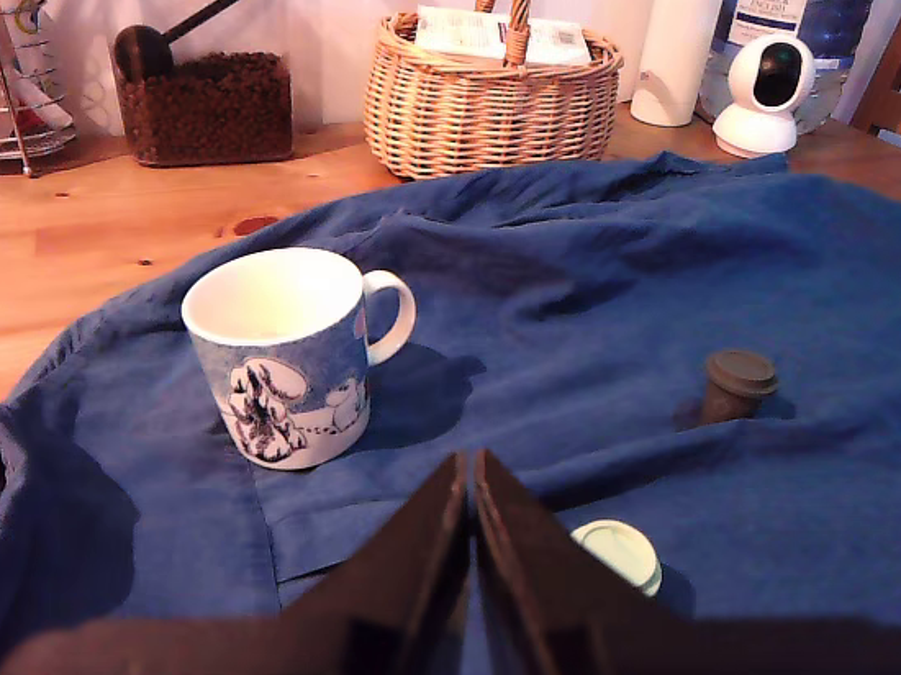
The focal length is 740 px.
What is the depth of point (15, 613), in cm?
27.4
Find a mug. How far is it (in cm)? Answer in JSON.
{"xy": [276, 317], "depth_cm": 37.5}
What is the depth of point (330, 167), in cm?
68.1
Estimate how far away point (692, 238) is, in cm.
51.4
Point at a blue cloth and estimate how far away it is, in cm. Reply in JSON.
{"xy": [577, 287], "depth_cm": 48.4}
